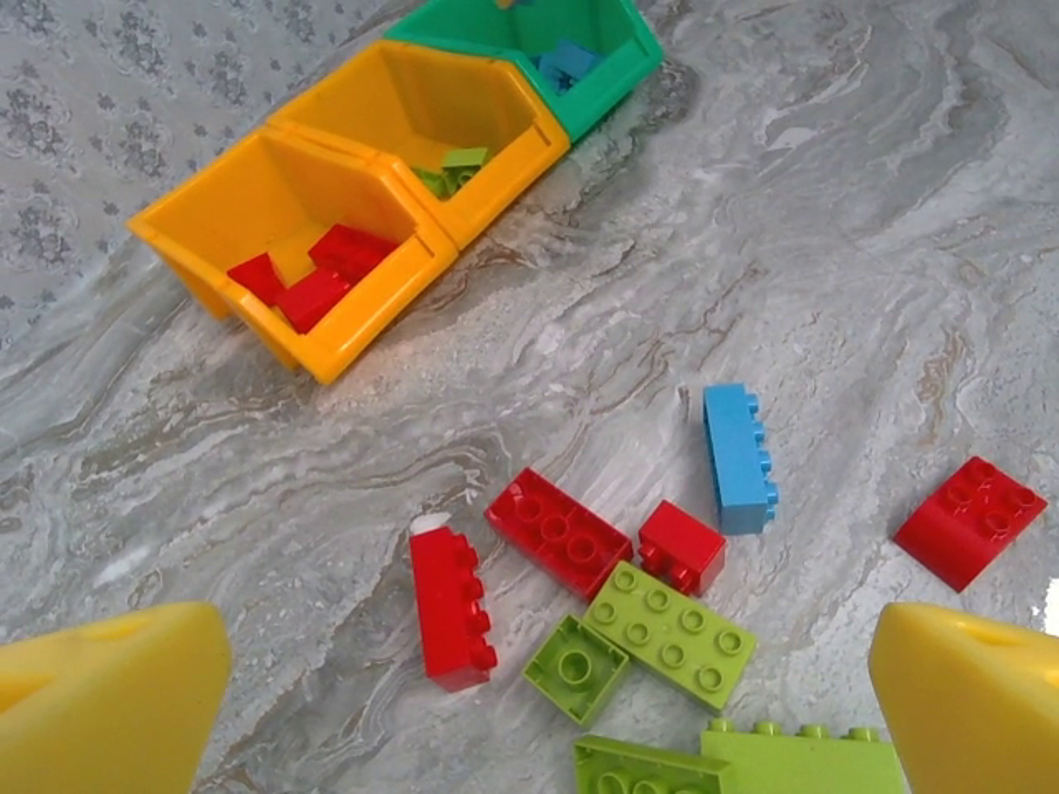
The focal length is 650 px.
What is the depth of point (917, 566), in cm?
27.4
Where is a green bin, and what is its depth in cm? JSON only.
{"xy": [517, 33], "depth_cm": 56.0}
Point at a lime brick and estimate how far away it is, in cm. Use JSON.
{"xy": [608, 765], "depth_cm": 23.9}
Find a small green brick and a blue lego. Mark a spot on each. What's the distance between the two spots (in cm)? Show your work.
Small green brick: at (700, 652), depth ≈ 25.4 cm
Blue lego: at (748, 497), depth ≈ 27.4 cm
Gap across the image ≈ 6.3 cm
Depth gap = 27.4 - 25.4 = 2.0 cm
Total distance = √(gap across the image² + depth gap²) = √(6.3² + 2.0²) = 6.6 cm
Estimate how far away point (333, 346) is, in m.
0.37
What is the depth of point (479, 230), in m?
0.42
